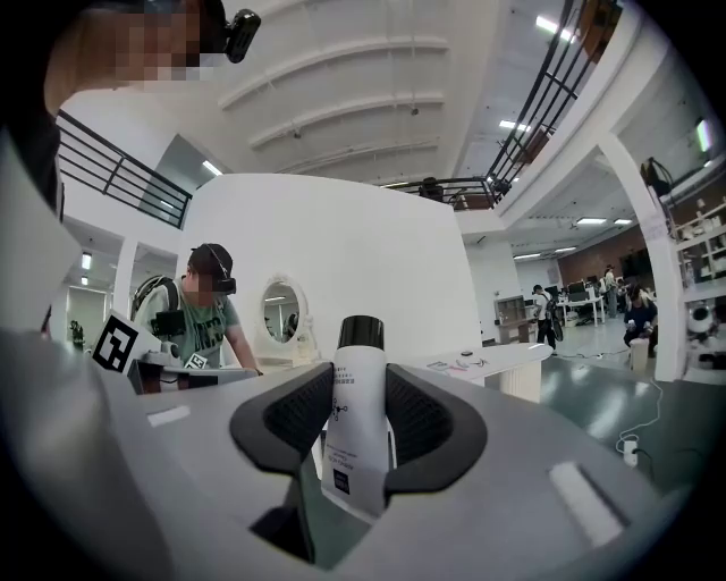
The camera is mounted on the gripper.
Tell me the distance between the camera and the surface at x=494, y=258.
3.73m
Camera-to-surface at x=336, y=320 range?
1.47m
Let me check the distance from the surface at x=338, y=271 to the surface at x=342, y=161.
5.32m
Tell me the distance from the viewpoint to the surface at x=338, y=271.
1.53m
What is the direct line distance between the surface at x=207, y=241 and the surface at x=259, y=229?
1.11m
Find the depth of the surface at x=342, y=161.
4.98m
